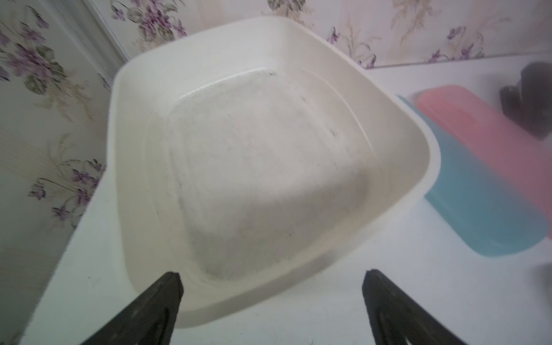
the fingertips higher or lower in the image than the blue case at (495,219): lower
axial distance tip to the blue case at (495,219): 8.7 centimetres
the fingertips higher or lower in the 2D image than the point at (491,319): higher
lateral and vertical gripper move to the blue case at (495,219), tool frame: right by 22.0 centimetres, down by 3.9 centimetres
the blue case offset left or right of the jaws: right by 22.0 centimetres
